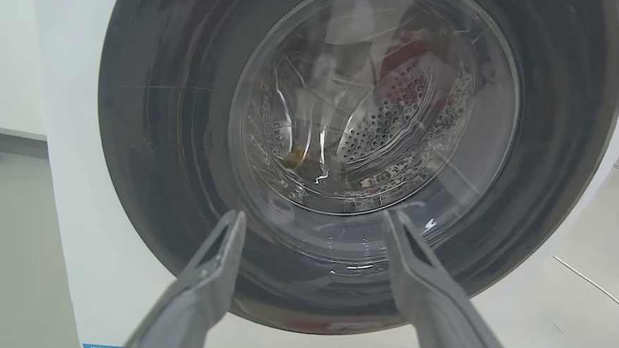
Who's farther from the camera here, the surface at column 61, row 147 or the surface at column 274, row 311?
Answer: the surface at column 274, row 311
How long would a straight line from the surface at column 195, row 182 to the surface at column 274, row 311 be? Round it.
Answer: about 0.18 m
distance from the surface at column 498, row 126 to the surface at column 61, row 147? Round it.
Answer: about 0.43 m
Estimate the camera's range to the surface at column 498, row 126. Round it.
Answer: about 0.38 m
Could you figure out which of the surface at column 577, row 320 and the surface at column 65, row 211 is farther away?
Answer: the surface at column 577, row 320
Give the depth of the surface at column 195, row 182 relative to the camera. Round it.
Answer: about 0.33 m
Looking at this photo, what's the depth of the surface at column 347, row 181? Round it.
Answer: about 0.41 m
